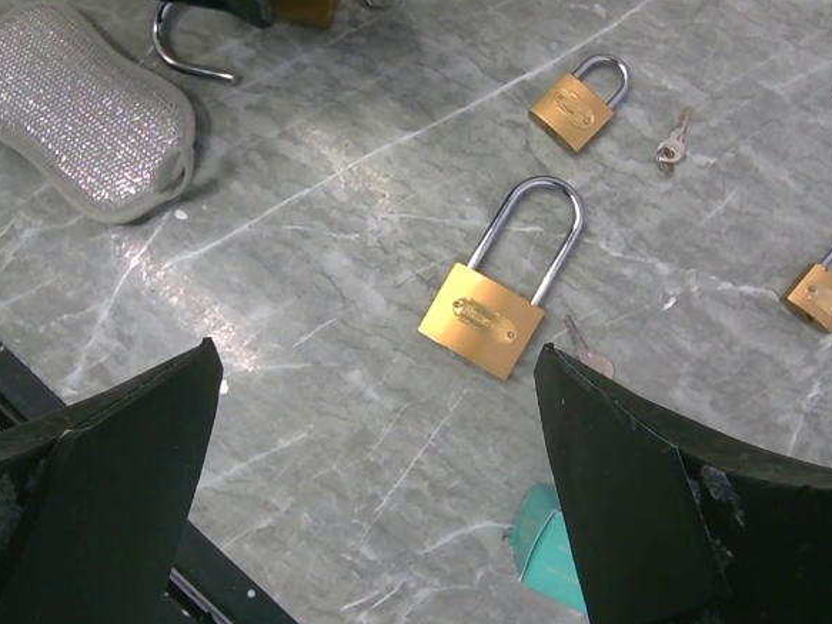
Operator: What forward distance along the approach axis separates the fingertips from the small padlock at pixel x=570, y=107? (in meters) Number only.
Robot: 0.199
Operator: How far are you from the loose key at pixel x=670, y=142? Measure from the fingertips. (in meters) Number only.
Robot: 0.255
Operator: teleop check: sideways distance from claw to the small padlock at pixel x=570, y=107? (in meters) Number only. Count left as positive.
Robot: -0.102
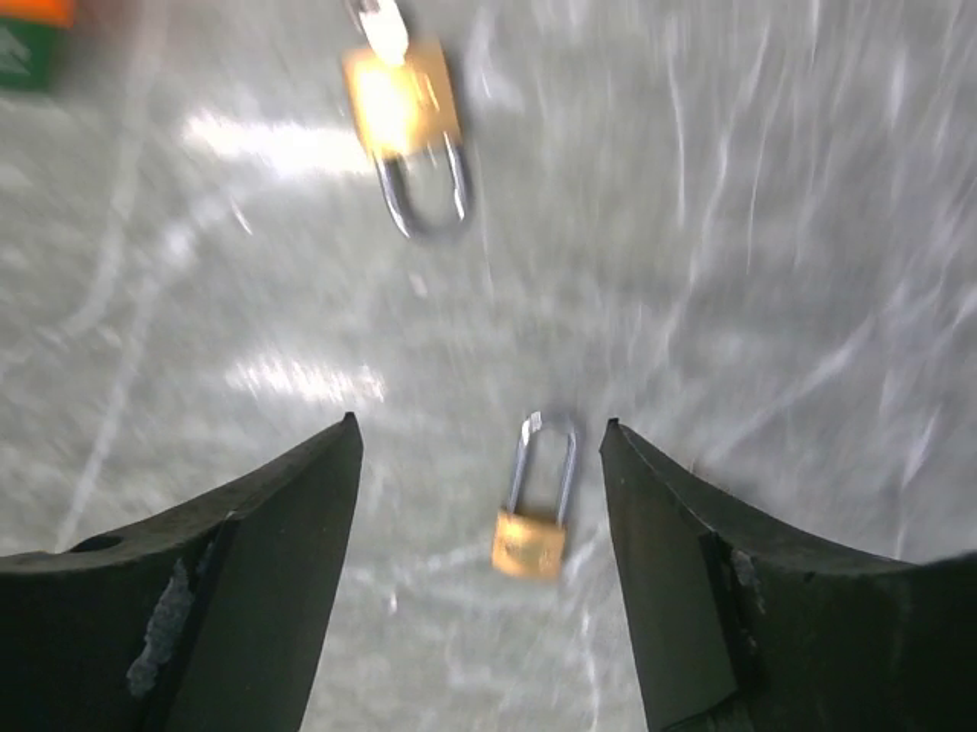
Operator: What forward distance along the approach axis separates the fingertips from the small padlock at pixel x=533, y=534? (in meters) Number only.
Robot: 0.025
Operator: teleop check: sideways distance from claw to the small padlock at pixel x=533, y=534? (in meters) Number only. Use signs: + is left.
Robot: -0.019
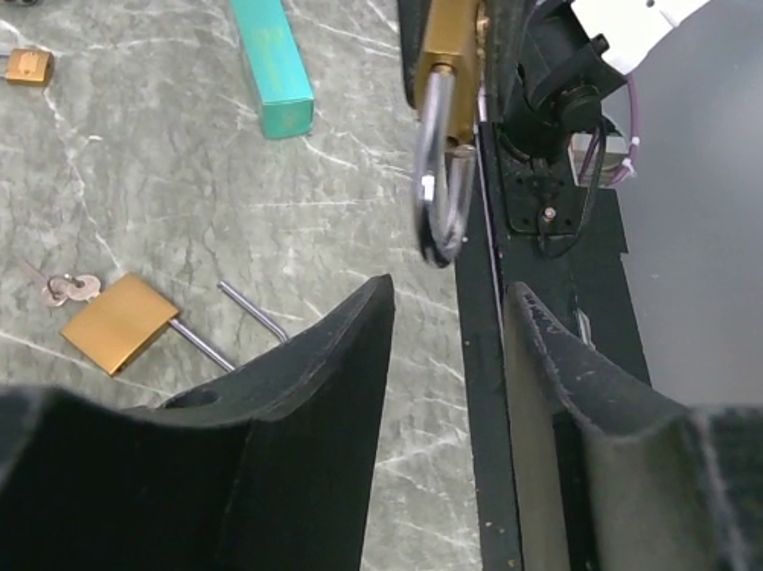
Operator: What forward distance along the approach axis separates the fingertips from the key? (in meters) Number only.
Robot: 0.131
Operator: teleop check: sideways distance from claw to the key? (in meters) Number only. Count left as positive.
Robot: +0.265
